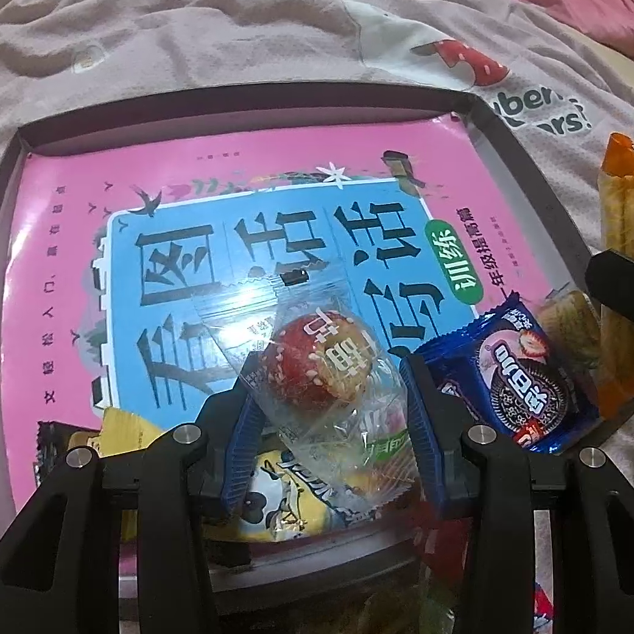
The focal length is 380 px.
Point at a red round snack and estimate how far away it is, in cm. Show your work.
Position in the image: (321, 358)
Edge pixels: (267, 377), (370, 344)
Apparent span = √((370 − 267)² + (377 − 344)²) = 108 px
Actual span ≈ 3.0 cm
Depth = focal length × actual span ÷ apparent span = 380 × 3.0 ÷ 108 = 10.6 cm
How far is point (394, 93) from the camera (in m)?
0.224
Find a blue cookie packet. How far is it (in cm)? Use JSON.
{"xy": [500, 363], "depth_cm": 13.6}
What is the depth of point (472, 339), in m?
0.142
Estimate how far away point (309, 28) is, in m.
0.274
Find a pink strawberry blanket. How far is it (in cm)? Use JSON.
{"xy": [591, 3], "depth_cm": 67.6}
